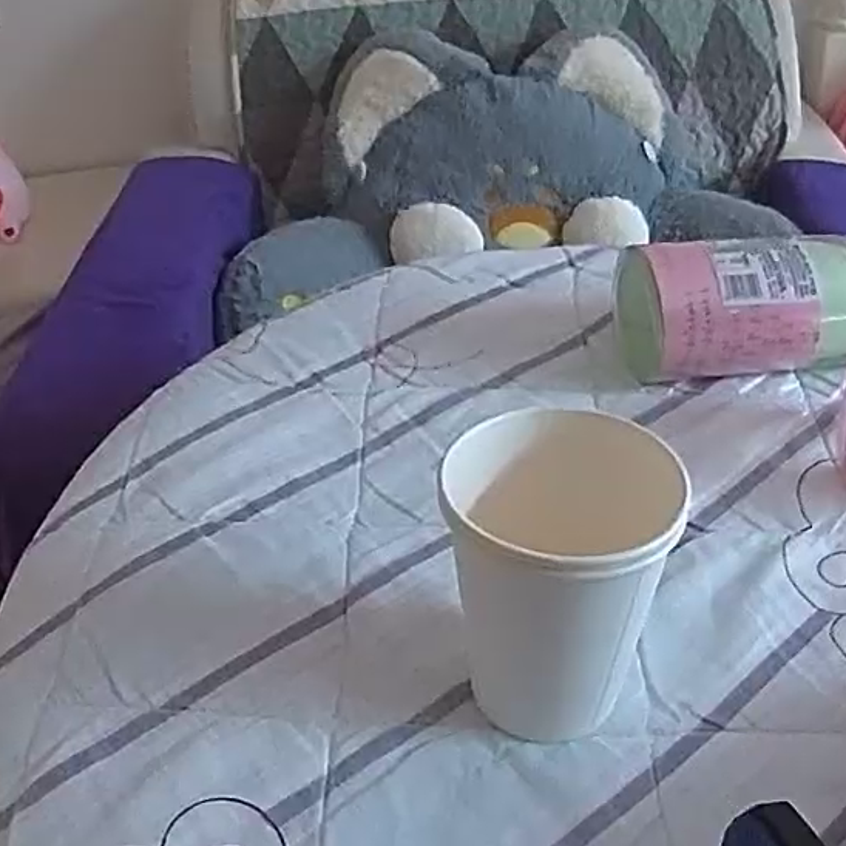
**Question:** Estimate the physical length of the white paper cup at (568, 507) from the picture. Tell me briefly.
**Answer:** It's about 10.3 centimetres long.

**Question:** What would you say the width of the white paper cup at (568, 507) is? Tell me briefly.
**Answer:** Around 6.1 centimetres, I'd say.

